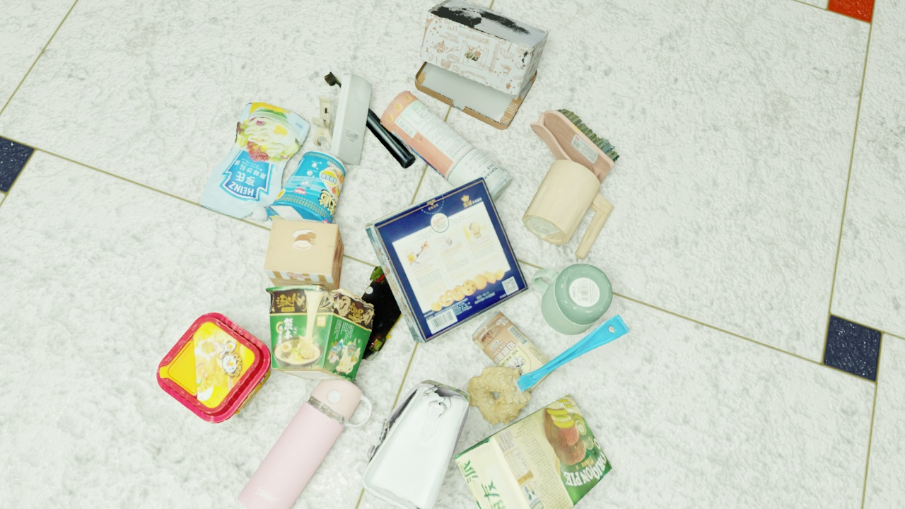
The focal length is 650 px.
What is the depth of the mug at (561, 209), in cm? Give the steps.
Edges: (589, 169), (549, 242)
Real span parallel to the image plane ~ 12.8 cm
Span in pixels = sqrt((589 - 549)**2 + (242 - 169)**2) = 83 px
Distance from the camera = focal length * real span / span in pixels = 650 * 12.8 / 83 = 100.2 cm
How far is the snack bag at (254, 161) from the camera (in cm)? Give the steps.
Edges: (280, 107), (227, 215)
Real span parallel to the image plane ~ 18.6 cm
Span in pixels = sqrt((280 - 227)**2 + (215 - 107)**2) = 120 px
Distance from the camera = focal length * real span / span in pixels = 650 * 18.6 / 120 = 100.8 cm
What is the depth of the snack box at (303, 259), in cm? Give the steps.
Edges: (265, 254), (342, 254)
Real span parallel to the image plane ~ 11.0 cm
Span in pixels = 342 - 265 = 77 px
Distance from the camera = focal length * real span / span in pixels = 650 * 11.0 / 77 = 92.9 cm
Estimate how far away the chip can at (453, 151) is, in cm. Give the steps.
Edges: (388, 105), (499, 195)
Real span parallel to the image plane ~ 22.1 cm
Span in pixels = sqrt((499 - 388)**2 + (195 - 105)**2) = 143 px
Distance from the camera = focal length * real span / span in pixels = 650 * 22.1 / 143 = 100.5 cm
